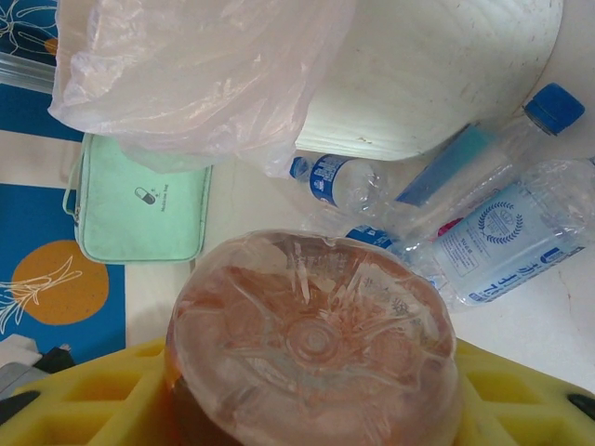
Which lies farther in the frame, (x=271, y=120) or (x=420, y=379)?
(x=271, y=120)

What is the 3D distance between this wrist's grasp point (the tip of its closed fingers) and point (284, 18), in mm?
114

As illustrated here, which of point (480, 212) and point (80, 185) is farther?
point (80, 185)

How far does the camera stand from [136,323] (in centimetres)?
75.5

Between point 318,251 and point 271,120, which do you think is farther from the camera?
point 271,120

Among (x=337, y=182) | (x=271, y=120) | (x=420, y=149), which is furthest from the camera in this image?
(x=337, y=182)

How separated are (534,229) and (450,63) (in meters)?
0.116

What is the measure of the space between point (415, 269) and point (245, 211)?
0.375 metres

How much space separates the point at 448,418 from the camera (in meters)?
0.062

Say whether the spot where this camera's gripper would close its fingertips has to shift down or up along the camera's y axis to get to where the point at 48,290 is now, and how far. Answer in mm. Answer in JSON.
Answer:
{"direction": "down", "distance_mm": 92}

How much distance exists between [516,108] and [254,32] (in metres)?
0.249

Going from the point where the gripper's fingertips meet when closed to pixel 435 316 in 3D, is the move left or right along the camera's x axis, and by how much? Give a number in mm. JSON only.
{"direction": "right", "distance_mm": 29}

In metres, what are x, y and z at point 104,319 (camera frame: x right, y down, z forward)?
(-0.380, 0.191, 0.721)

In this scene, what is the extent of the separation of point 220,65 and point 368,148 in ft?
0.533

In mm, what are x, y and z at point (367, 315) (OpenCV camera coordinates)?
(15, 19, 76)

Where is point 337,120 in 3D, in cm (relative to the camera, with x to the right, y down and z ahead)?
(2.5, -6.2, 22.1)

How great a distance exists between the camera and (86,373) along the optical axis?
71 millimetres

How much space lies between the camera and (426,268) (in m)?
0.297

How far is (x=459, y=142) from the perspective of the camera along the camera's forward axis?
0.282 meters

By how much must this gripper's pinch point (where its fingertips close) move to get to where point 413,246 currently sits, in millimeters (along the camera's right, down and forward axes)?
(98, -14, 215)

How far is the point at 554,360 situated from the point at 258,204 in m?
0.437

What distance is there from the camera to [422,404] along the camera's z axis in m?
0.064

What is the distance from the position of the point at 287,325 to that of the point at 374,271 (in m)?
0.025

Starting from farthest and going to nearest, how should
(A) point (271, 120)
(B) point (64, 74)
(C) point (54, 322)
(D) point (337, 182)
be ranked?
1. (C) point (54, 322)
2. (D) point (337, 182)
3. (B) point (64, 74)
4. (A) point (271, 120)

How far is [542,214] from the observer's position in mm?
227

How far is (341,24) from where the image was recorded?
0.460 feet

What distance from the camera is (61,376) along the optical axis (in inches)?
2.72
